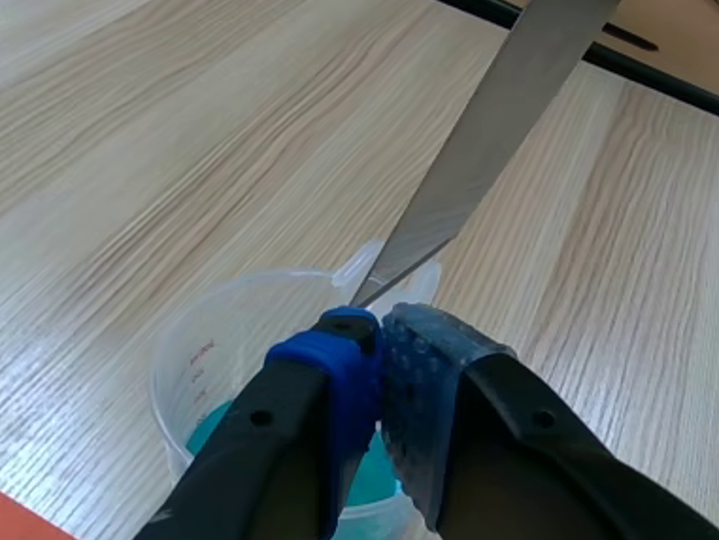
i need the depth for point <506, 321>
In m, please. 0.382 m
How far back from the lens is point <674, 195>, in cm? 50.9 cm
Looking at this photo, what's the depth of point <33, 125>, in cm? 40.8 cm
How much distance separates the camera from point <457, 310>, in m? 0.379 m
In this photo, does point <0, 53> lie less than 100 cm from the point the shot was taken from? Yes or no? yes
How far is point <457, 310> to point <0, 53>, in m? 0.319 m
